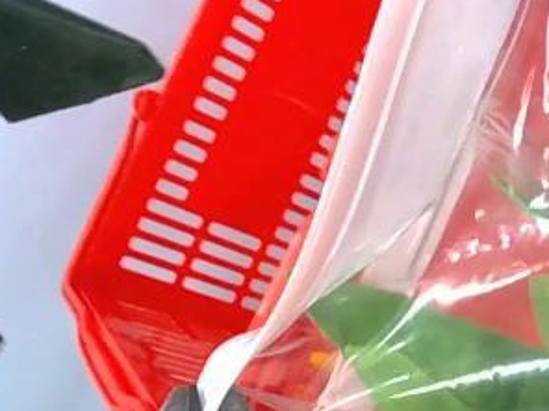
In the actual world, the surface at (247, 211) is how far from the surface at (91, 224)?

116 millimeters.

how far away is the surface at (34, 17) from the camera in this shot

235 millimeters.

How far back from the lens is the surface at (177, 267)?

595 millimeters.

Camera-to-surface at (23, 384) range?

810 millimeters.

I want to know how far the surface at (91, 224) is from the camera.

573 millimeters.

how far apart the surface at (210, 87) and the surface at (23, 384)

412 millimeters.

The surface at (210, 87) is how far from the camera?

585 millimeters.

Range to the surface at (247, 211)?

605 millimeters.

